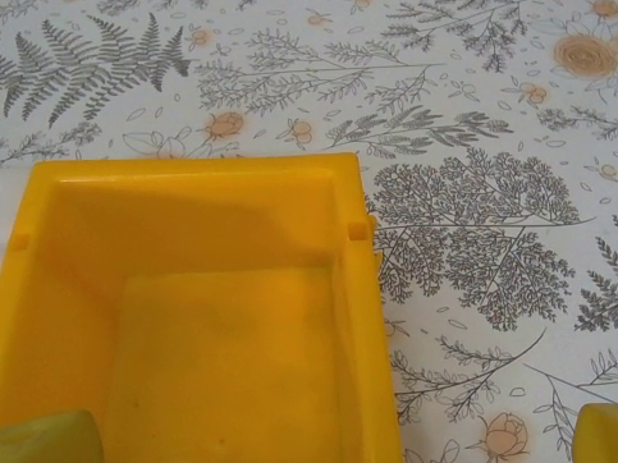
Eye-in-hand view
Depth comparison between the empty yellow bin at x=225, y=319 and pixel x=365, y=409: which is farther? the empty yellow bin at x=225, y=319
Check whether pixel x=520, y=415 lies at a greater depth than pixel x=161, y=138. no
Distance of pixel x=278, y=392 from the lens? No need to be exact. approx. 216 millimeters
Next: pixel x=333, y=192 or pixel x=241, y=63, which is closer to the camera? pixel x=333, y=192
